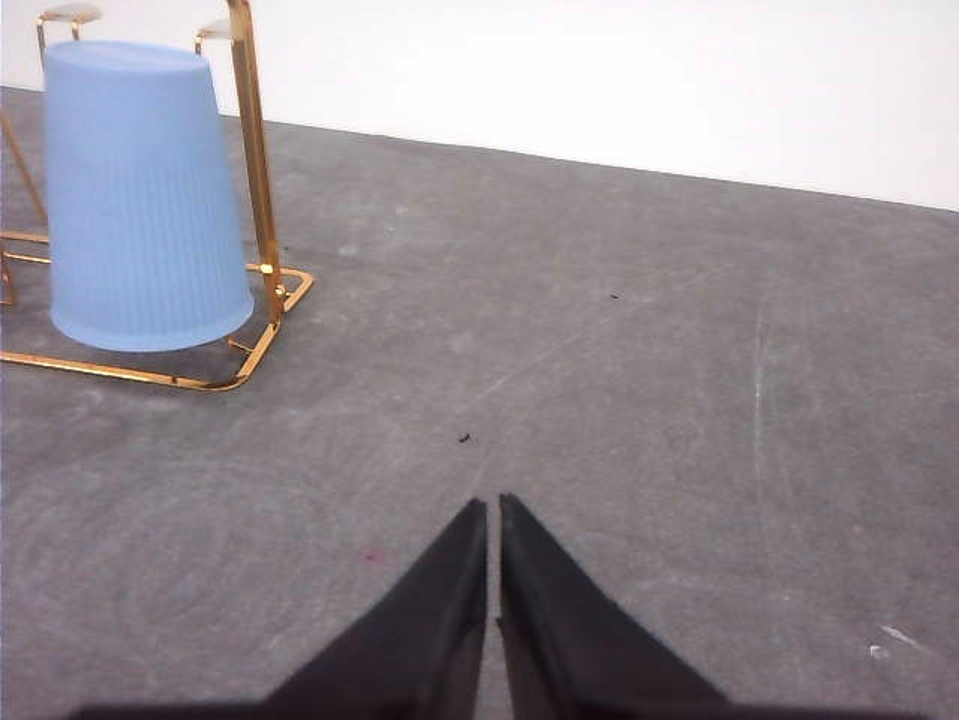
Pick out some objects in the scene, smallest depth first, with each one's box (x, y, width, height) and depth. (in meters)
- light blue plastic cup: [45, 40, 208, 311], 0.266 m
- gold metal rack: [0, 0, 313, 392], 0.415 m

